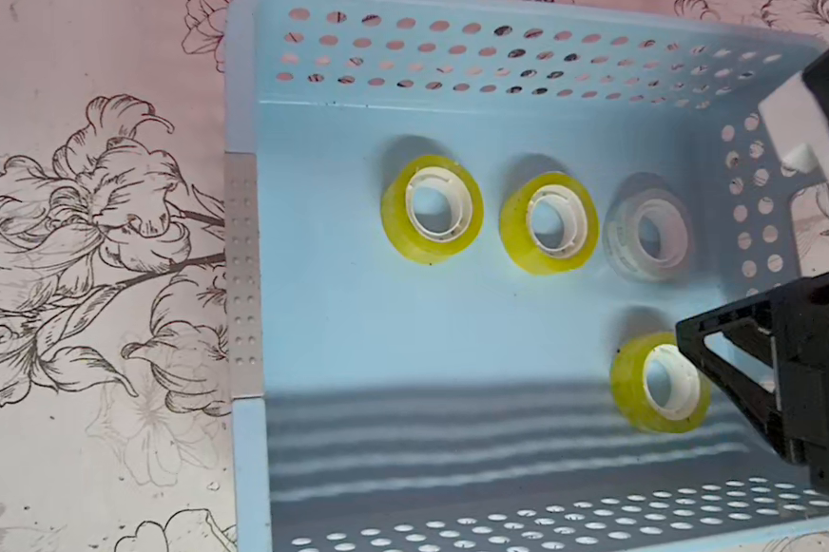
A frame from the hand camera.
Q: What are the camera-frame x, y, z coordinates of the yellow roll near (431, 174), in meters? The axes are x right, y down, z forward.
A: [0.022, -0.042, 0.317]
